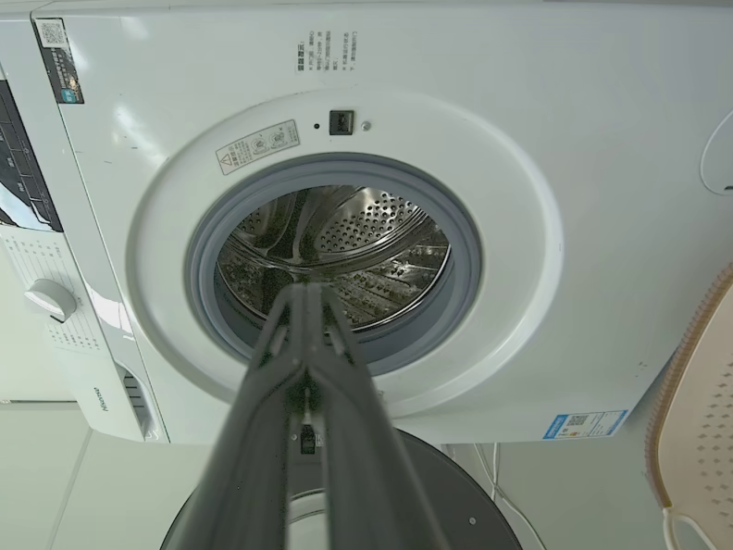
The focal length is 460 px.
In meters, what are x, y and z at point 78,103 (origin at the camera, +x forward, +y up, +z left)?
(0.353, 0.144, 0.240)

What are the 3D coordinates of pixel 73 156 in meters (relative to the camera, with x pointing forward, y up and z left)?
(0.382, 0.107, 0.265)

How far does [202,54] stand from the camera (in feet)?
1.128

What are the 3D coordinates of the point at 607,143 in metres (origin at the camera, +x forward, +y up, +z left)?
(0.446, 0.119, -0.214)

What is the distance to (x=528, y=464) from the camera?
3.743 ft

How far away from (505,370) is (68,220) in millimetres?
555

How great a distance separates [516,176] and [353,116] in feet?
0.571

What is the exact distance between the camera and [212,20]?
331 millimetres

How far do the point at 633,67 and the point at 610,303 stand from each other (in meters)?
0.278

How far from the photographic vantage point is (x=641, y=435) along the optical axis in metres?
0.760

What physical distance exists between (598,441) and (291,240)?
26.55 inches

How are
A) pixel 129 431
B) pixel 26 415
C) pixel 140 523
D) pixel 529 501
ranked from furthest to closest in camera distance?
pixel 26 415
pixel 140 523
pixel 529 501
pixel 129 431

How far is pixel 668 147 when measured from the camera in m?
0.458

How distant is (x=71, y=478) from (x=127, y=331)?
4.884 ft

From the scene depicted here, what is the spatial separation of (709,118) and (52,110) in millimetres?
575

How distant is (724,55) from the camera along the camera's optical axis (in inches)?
16.13

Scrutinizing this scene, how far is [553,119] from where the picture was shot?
0.423 m

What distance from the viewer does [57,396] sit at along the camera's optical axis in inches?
72.43

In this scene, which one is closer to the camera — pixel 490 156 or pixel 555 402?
pixel 490 156

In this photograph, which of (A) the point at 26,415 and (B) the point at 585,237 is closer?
(B) the point at 585,237

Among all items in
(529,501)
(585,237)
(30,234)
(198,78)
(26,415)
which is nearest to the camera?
(198,78)

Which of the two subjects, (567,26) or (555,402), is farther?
(555,402)

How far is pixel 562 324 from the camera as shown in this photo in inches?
23.43
